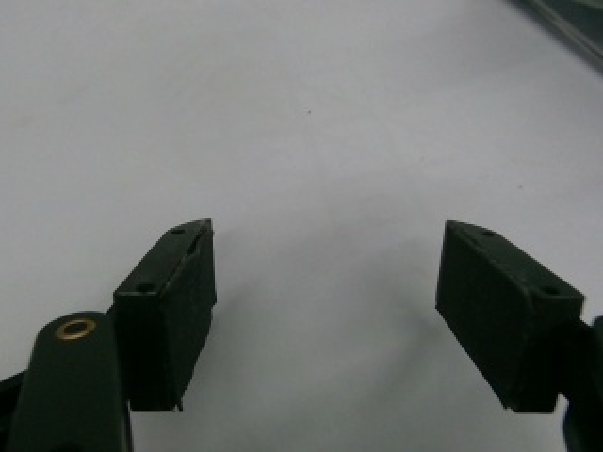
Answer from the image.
i need the depth for the point at (266, 187)
Measure in centimetres. Say it as you would aloud.
thirteen centimetres
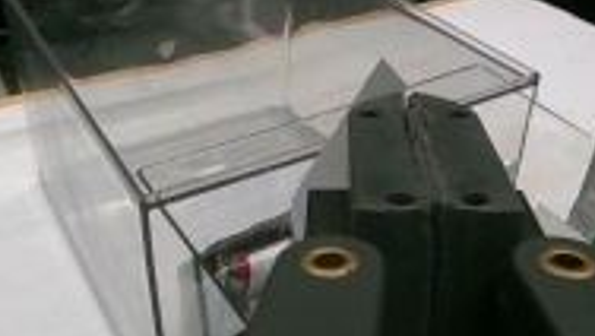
i need the depth for the point at (261, 14)
Measure in centimetres. Say it as you would aloud.
thirty-nine centimetres
